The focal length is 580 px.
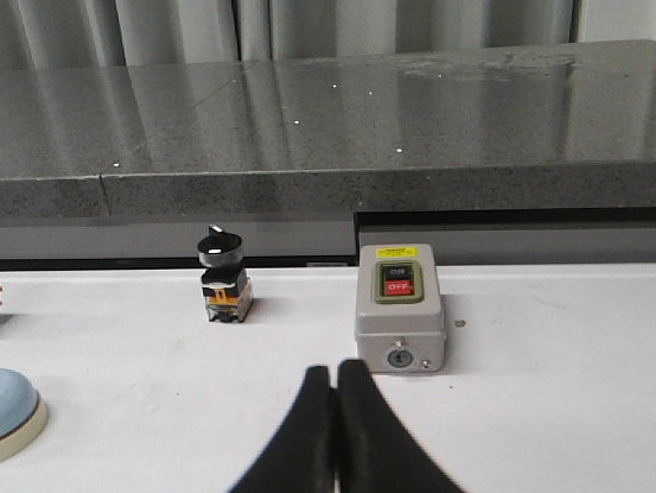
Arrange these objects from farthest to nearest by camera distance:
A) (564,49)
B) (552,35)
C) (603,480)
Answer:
(552,35)
(564,49)
(603,480)

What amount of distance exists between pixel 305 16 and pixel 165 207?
68.8 centimetres

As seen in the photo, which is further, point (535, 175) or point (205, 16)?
point (205, 16)

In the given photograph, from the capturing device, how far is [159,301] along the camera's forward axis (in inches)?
19.96

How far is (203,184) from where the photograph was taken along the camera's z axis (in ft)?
1.674

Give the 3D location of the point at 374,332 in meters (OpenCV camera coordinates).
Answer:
(0.030, 0.056, 0.382)

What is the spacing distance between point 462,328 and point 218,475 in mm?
207

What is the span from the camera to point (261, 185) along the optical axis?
505 mm

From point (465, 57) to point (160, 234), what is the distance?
63.6 centimetres

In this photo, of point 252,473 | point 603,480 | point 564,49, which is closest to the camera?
point 252,473

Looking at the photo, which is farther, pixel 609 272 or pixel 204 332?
pixel 609 272

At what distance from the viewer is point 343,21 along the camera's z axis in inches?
43.44

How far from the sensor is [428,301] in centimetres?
38.5

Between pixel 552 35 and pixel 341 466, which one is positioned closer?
pixel 341 466

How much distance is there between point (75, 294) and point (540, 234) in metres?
0.415

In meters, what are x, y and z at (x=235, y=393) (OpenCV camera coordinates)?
(-0.062, 0.099, 0.393)

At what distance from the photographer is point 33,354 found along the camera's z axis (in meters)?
0.449

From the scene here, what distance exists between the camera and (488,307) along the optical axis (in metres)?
0.465

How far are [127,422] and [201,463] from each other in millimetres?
66

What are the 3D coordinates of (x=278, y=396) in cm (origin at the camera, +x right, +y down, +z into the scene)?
(-3.3, 9.9, 38.8)

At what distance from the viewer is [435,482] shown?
0.072 meters

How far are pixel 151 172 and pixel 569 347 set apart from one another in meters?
0.369

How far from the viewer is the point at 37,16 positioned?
112.1 cm
